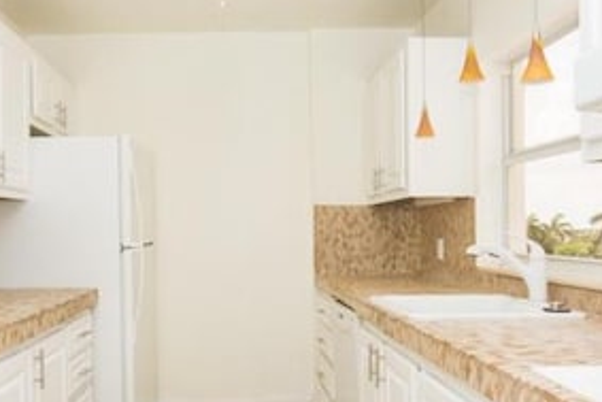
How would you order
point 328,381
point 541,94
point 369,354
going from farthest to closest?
point 328,381
point 541,94
point 369,354

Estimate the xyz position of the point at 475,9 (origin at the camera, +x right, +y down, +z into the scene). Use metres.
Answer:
(0.80, -0.89, 3.06)

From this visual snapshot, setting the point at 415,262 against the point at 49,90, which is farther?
the point at 415,262

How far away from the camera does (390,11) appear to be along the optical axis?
3.73 metres

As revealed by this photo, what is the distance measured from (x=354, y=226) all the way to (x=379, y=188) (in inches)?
17.6

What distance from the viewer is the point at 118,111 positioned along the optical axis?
12.7 ft

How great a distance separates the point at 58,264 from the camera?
2892 mm

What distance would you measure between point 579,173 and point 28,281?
2.42 meters

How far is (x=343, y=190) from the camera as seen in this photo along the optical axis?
3.98 meters

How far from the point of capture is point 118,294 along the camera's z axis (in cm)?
291

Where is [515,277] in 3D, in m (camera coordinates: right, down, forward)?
(0.86, 0.32, 2.67)

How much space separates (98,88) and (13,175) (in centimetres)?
137

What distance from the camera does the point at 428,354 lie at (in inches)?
64.2

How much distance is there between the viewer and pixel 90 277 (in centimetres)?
289

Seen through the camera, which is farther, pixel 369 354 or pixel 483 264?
pixel 483 264

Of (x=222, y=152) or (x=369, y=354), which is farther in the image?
(x=222, y=152)

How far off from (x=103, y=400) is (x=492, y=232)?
198 cm

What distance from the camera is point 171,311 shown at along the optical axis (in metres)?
3.85

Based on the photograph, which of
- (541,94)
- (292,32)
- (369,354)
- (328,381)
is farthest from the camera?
(292,32)

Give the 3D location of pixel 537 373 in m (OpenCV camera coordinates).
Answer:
(0.42, 0.32, 1.19)

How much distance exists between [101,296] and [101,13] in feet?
5.43

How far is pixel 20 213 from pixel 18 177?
27cm

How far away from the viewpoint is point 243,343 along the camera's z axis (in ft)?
12.7
